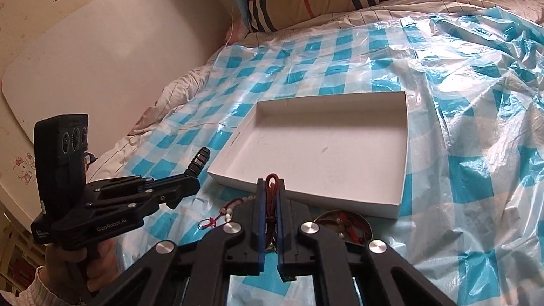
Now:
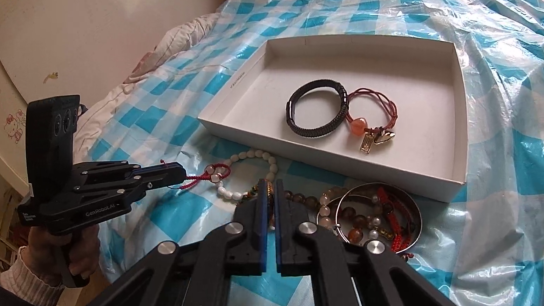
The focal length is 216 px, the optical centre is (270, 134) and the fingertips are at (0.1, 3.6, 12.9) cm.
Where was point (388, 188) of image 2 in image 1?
[347, 212]
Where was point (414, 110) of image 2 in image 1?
[370, 152]
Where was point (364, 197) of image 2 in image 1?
[330, 220]
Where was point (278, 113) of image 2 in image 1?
[269, 164]
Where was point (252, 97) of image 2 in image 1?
[248, 152]
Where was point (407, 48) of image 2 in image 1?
[369, 101]
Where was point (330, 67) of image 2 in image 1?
[309, 122]
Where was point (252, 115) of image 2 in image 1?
[249, 167]
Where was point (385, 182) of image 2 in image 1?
[344, 209]
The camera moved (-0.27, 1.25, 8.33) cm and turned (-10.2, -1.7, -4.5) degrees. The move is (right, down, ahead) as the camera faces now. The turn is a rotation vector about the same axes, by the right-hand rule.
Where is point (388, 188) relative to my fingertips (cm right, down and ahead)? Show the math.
In image 1: (347, 212)
Lens distortion: too large to triangulate
Estimated depth ≈ 14.3 cm
Right of the camera ≈ 9.0 cm
Down from the camera ≈ 4.1 cm
From the fingertips = (right, down, depth) - fingertips = (9.0, 4.1, 14.3) - (0.1, 3.6, 12.9) = (8.9, 0.5, 1.4) cm
Between the fingers? no
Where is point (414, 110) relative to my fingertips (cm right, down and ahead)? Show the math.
In image 1: (370, 152)
Lens distortion: too large to triangulate
Estimated depth ≈ 18.4 cm
Right of the camera ≈ 14.6 cm
Down from the camera ≈ -2.4 cm
From the fingertips = (right, down, depth) - fingertips = (14.6, -2.4, 18.4) - (0.1, 3.6, 12.9) = (14.5, -6.0, 5.5) cm
Between the fingers? no
